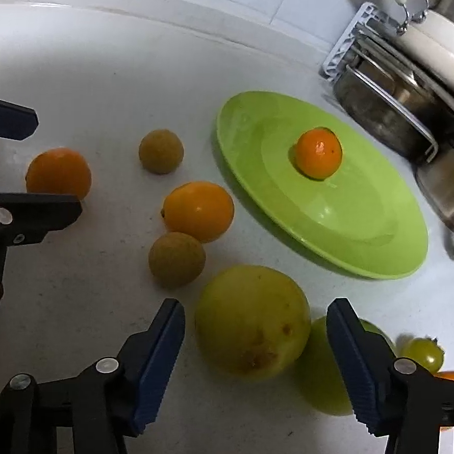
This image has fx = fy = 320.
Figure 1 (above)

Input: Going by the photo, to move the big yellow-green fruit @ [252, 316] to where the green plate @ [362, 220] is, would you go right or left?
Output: right
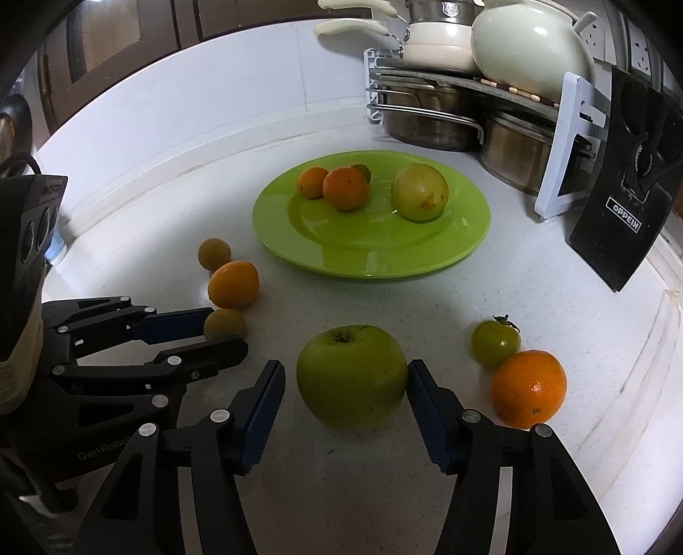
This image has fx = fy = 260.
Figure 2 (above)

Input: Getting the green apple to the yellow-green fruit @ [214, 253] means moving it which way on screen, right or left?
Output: left
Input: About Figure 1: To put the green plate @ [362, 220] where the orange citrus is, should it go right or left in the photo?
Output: left
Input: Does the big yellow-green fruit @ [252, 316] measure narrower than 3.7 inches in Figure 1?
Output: yes
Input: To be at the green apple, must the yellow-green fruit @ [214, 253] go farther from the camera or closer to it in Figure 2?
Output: closer
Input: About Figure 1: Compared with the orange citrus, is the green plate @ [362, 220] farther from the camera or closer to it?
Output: farther
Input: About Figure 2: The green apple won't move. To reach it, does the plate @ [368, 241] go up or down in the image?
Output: down
